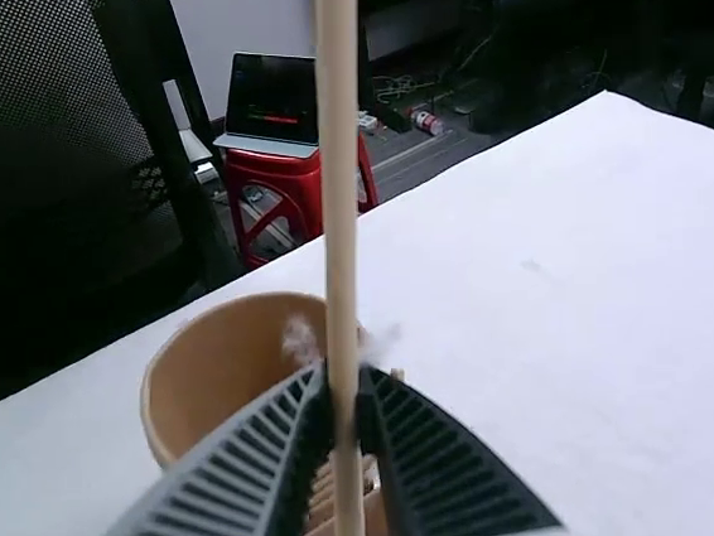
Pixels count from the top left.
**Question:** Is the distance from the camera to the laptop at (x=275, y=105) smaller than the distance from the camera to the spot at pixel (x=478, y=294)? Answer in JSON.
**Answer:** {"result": false}

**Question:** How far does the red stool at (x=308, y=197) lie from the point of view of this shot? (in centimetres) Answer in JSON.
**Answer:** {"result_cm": 128.9}

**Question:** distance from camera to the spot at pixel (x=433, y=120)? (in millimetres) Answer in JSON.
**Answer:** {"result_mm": 2166}

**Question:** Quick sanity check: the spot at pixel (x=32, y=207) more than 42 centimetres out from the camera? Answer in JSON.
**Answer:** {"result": true}

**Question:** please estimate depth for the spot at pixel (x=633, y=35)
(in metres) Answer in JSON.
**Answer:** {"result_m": 1.602}

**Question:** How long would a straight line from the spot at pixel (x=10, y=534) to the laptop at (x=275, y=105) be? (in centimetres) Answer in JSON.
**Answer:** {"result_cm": 106.3}

